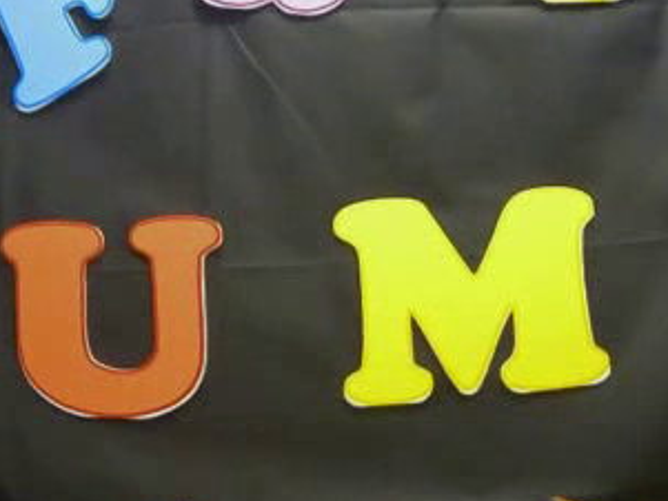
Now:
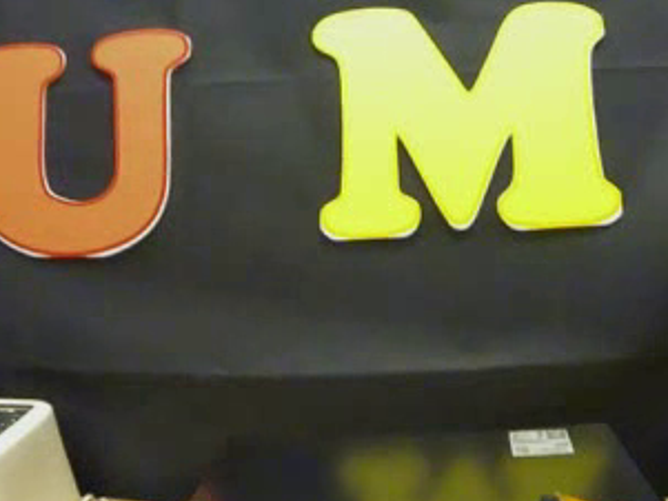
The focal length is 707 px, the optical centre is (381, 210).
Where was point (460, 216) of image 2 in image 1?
[468, 382]
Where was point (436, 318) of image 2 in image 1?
[447, 467]
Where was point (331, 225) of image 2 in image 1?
[354, 394]
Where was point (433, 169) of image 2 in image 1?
[443, 343]
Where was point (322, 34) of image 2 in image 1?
[342, 223]
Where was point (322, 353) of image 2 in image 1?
out of view
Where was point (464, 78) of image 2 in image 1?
[470, 262]
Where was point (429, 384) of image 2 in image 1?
out of view
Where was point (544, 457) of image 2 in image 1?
out of view
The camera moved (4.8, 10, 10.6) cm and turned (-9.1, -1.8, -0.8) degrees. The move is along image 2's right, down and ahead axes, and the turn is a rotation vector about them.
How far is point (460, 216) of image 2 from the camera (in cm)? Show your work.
Match in image 1: (468, 382)
Lens distortion: too large to triangulate
Estimated depth ≈ 78.3 cm
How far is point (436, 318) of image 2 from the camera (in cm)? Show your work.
Match in image 1: (447, 467)
Lens distortion: too large to triangulate
Estimated depth ≈ 76.6 cm
